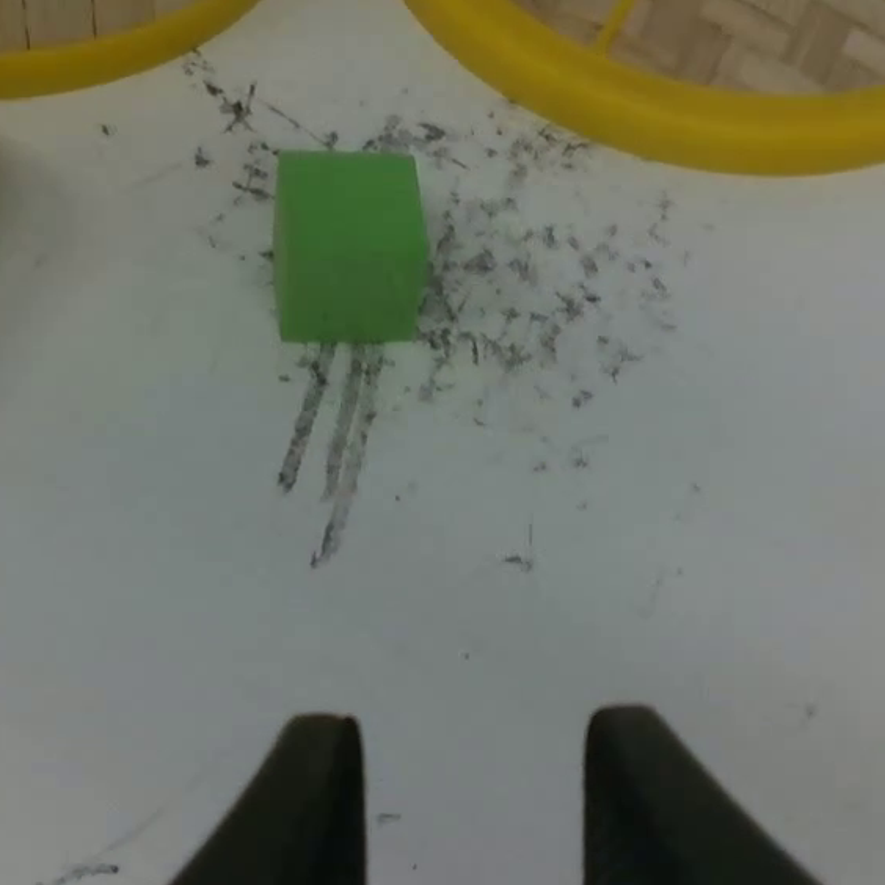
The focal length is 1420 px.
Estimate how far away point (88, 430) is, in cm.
34.1
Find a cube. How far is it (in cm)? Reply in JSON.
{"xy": [352, 253], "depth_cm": 34.0}
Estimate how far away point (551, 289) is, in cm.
38.6
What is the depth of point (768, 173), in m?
0.420
